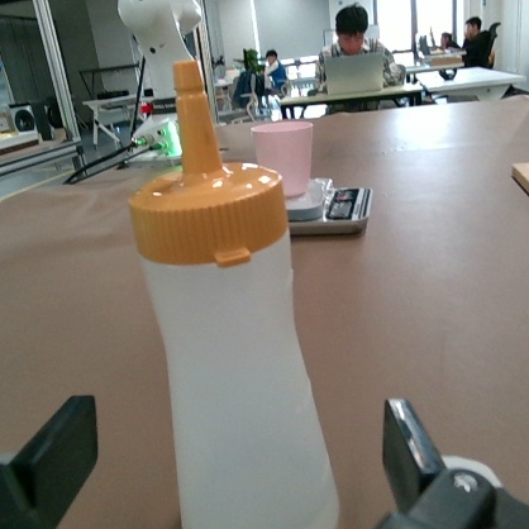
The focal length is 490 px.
> Is the bottle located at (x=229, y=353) less than 2 inches from the gripper's fingertips? Return JSON.
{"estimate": true}
